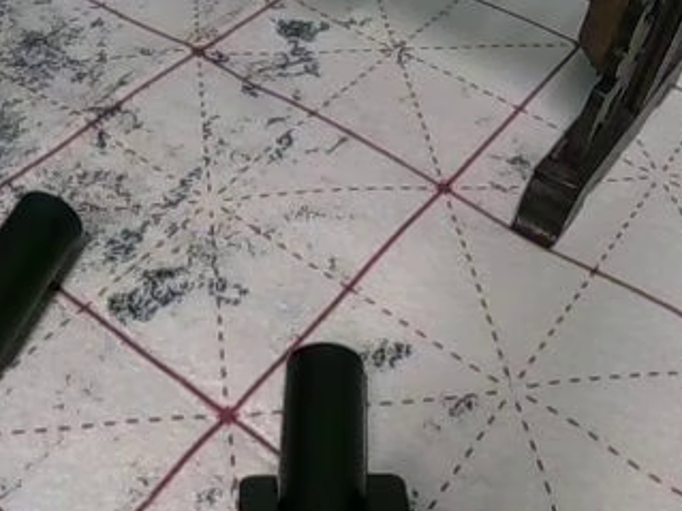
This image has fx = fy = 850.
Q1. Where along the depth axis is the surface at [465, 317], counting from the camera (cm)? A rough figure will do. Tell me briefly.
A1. Roughly 22 cm from the viewpoint.

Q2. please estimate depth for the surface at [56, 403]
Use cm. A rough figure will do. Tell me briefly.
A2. It's 19 cm away.

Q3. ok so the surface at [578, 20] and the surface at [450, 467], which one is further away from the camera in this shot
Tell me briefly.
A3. The surface at [578, 20] sits farther back.

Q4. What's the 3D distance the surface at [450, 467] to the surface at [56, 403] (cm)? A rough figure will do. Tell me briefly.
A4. Straight line: 9 cm.

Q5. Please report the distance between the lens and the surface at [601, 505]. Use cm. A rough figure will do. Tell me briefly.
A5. That's 19 cm.

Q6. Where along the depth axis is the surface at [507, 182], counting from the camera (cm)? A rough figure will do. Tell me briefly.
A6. It's about 26 cm away.

